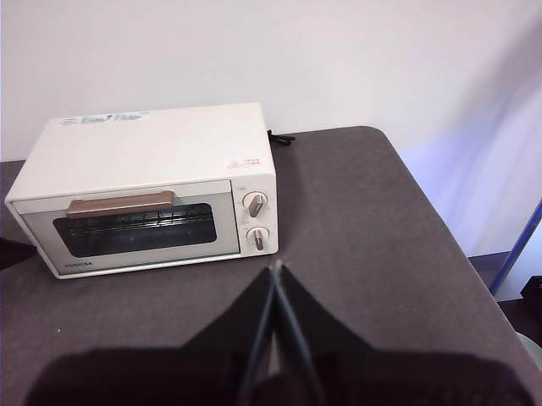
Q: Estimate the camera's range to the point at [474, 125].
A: about 42.3 inches
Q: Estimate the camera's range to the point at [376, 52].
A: about 34.0 inches
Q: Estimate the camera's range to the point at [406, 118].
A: about 39.9 inches
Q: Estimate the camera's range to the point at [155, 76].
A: about 32.1 inches
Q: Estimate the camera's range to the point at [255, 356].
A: about 3.3 inches
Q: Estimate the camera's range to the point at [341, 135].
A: about 38.1 inches
